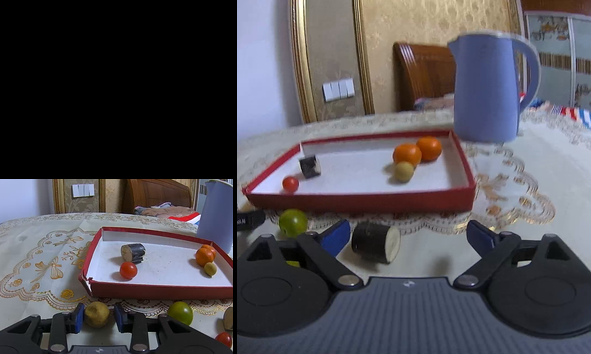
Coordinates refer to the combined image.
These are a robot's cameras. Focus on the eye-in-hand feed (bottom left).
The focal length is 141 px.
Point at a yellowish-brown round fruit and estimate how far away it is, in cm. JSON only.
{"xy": [97, 314], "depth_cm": 13.7}
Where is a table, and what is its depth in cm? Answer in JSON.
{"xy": [12, 268], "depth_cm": 24.9}
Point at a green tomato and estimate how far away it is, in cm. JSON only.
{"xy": [180, 313], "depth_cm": 13.2}
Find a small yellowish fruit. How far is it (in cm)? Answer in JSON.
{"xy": [210, 269], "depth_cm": 21.4}
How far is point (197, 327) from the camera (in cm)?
14.1
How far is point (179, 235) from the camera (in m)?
0.308
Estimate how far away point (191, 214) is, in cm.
129.9
